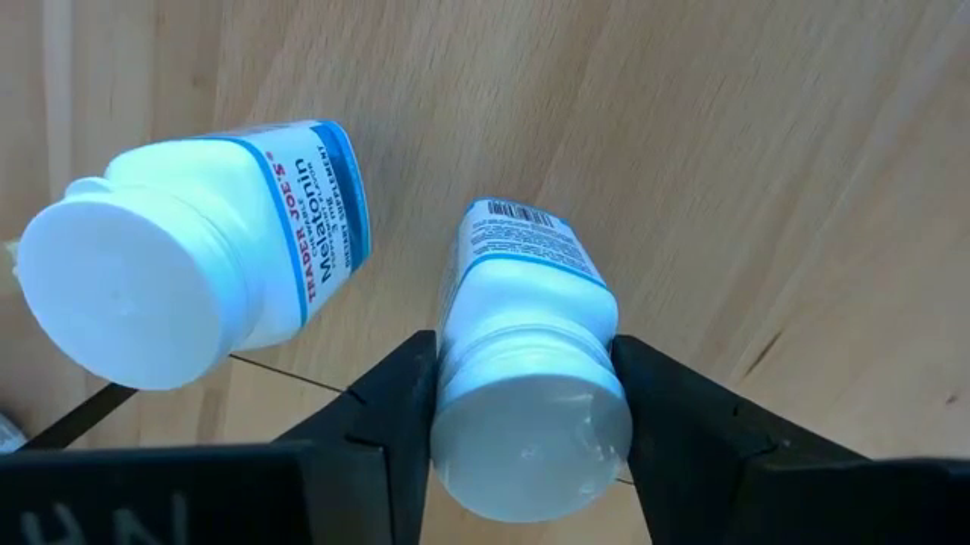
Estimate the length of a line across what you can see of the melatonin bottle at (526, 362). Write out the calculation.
Physical span ~ 3.4 cm
Edge pixels: (440, 355), (615, 370)
Span in the image = sqrt((615 - 440)**2 + (370 - 355)**2) = 176 px
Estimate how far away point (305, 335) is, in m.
0.189
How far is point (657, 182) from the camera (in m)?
0.155
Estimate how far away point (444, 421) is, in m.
0.087
